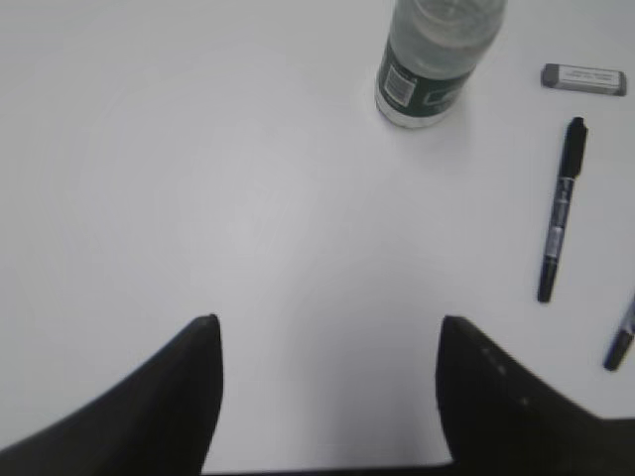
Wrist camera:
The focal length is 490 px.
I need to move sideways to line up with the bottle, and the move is 0.059 m right.
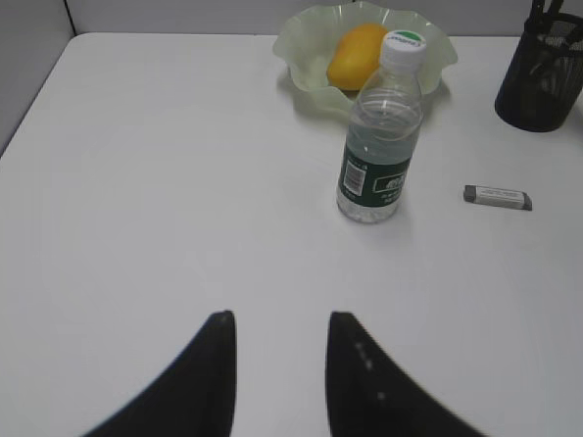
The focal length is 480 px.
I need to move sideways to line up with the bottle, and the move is 0.085 m right.
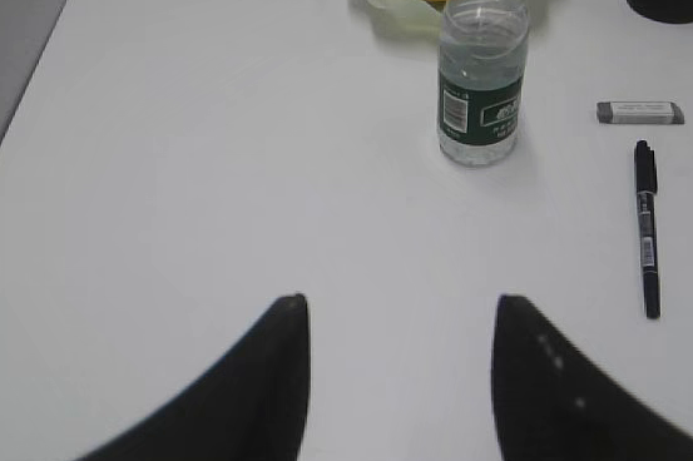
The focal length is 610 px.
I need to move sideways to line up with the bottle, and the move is 0.054 m right.
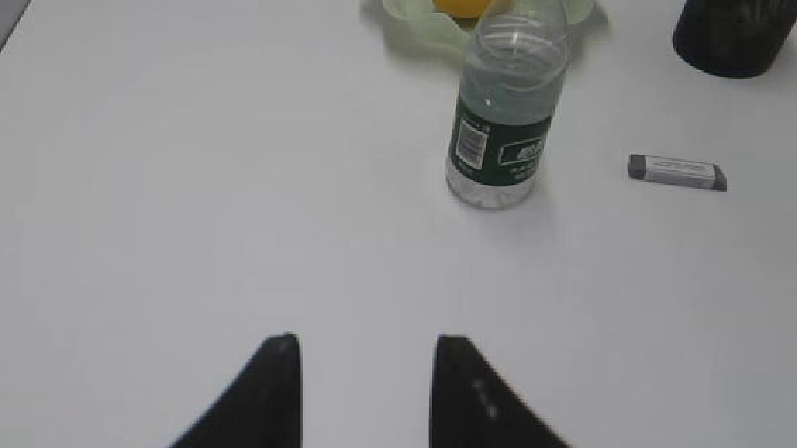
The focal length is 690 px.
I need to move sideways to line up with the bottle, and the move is 0.085 m right.
